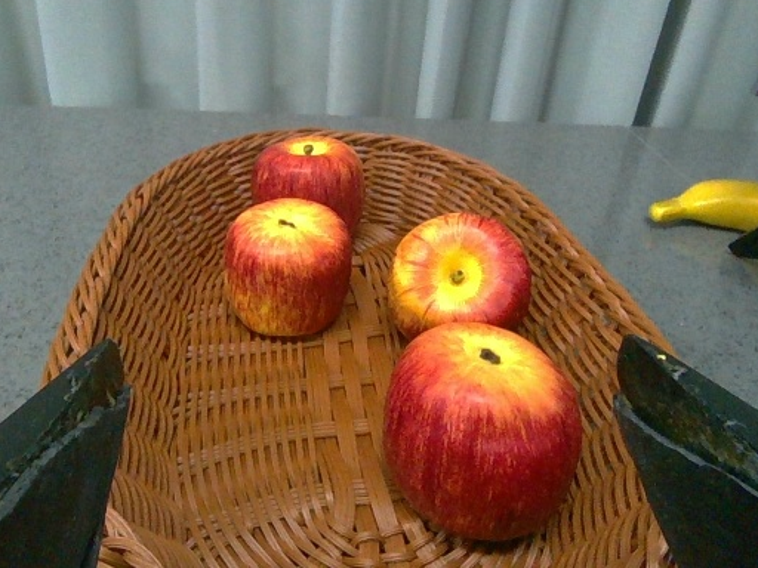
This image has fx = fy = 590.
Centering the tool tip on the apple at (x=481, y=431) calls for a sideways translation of 5 centimetres right.
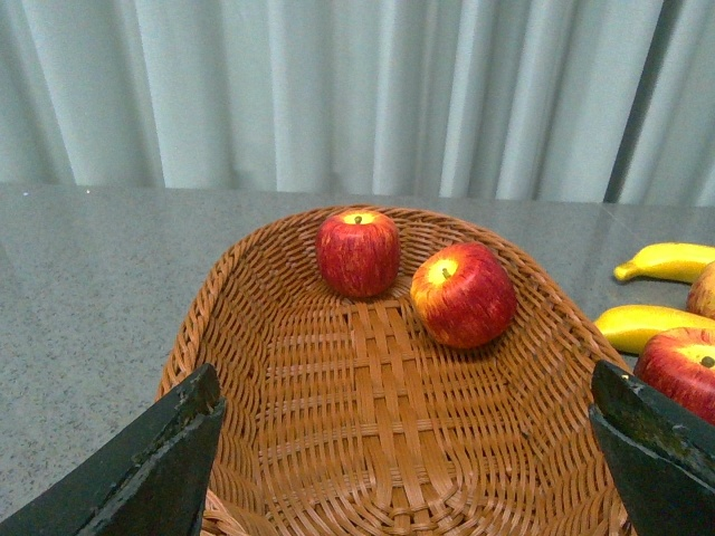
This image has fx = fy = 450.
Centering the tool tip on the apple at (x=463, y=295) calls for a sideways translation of 6 centimetres right.
